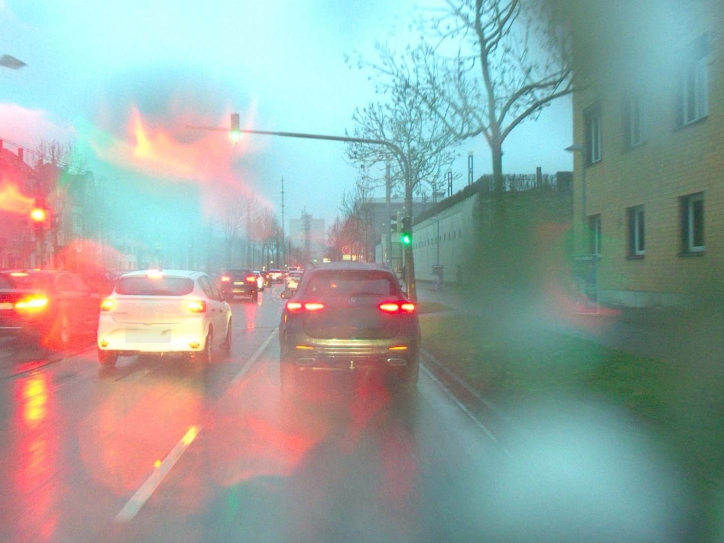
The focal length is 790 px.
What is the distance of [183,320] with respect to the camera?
1169 cm

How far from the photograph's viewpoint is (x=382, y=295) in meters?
9.61

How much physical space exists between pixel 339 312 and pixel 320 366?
0.67 meters

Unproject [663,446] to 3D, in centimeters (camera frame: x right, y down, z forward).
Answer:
(231, 128, 607)

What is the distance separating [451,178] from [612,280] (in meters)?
6.38

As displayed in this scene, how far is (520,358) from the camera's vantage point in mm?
12079

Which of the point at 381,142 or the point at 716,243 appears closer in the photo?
the point at 716,243

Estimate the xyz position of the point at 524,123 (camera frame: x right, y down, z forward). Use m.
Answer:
(3.50, -3.05, 17.09)

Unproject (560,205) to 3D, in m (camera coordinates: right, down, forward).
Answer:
(12.18, -3.89, 48.57)

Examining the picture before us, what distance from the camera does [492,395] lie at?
9.20 metres

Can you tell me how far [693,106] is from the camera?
72.5 feet

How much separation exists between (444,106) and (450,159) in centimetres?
1150

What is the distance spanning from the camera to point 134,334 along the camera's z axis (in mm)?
11577

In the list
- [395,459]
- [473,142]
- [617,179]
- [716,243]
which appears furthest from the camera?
[617,179]

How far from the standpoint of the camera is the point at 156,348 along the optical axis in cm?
1159

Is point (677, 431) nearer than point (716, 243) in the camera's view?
Yes

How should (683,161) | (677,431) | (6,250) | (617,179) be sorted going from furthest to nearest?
(6,250) > (617,179) > (683,161) > (677,431)

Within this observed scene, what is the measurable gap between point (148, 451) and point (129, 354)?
4.53 ft

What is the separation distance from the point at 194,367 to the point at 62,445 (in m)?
2.12

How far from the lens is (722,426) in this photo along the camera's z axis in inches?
260

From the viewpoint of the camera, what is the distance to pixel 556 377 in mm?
9740

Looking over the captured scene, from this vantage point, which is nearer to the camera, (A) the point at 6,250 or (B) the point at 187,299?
(B) the point at 187,299

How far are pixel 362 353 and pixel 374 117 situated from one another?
760 inches
